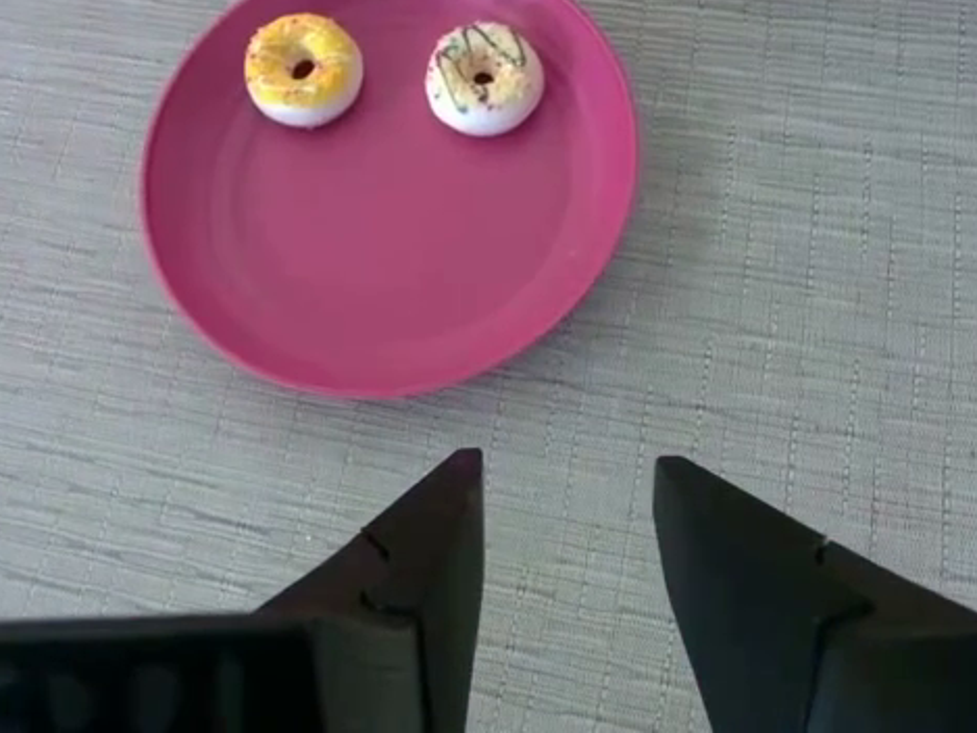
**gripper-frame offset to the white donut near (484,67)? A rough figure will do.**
2 cm to the left, 8 cm up and 22 cm forward

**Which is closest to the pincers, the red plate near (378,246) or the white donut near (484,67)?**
the red plate

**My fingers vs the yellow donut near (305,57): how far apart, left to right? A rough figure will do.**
10 cm to the left

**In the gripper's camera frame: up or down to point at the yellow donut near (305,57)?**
up

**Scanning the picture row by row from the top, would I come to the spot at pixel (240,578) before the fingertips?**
no

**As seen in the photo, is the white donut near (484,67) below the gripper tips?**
no

